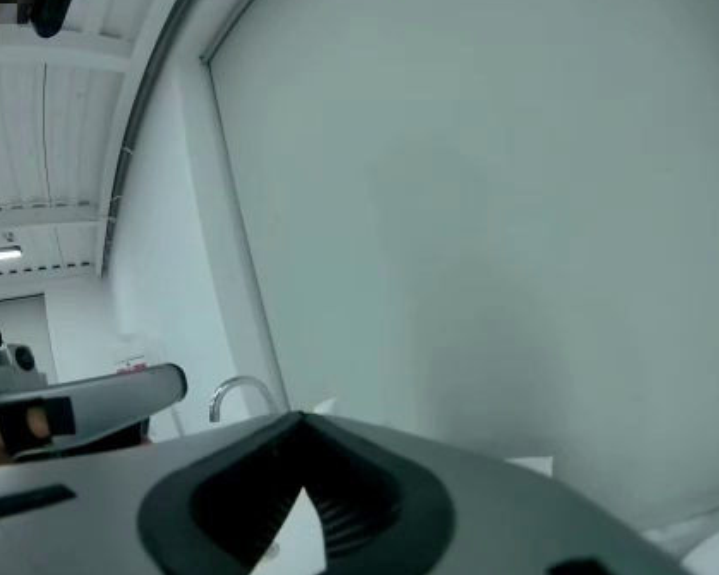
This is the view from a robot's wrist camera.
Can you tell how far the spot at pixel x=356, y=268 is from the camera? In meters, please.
0.619 m

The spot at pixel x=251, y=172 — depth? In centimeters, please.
80.1 cm

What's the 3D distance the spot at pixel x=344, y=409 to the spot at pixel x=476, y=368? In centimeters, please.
37.7 cm

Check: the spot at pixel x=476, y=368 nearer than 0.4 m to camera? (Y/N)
N

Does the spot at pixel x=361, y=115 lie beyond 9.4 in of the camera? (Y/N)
Y

